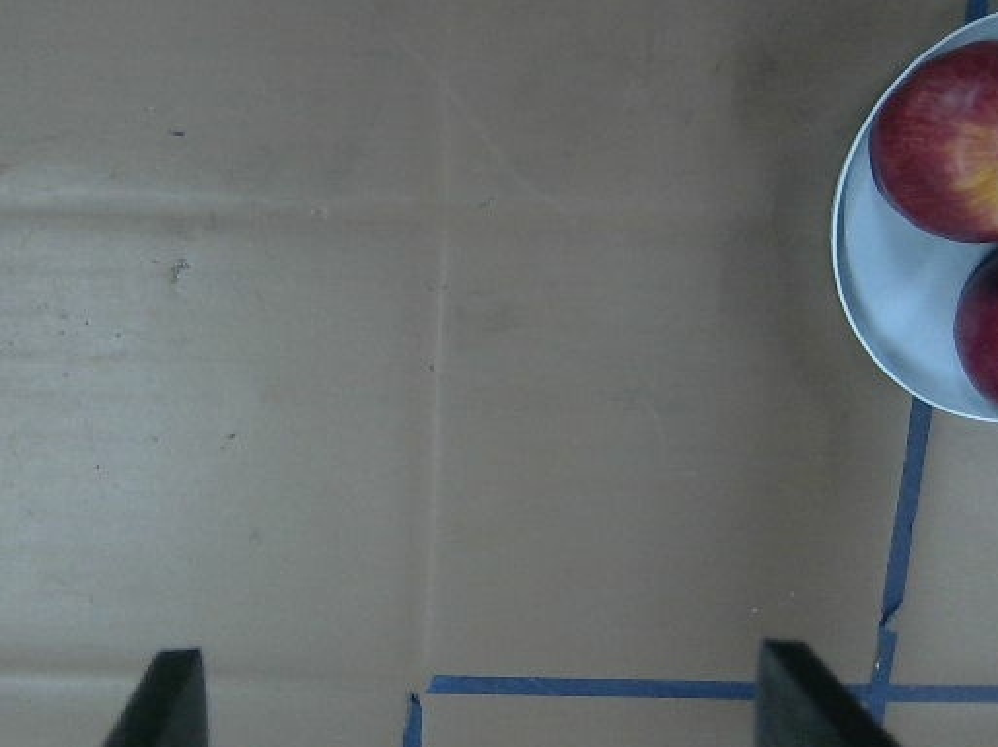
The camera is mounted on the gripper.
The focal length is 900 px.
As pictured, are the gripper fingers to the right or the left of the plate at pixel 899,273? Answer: left
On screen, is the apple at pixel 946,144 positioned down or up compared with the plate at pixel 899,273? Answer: up
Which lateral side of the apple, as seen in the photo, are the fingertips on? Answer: left
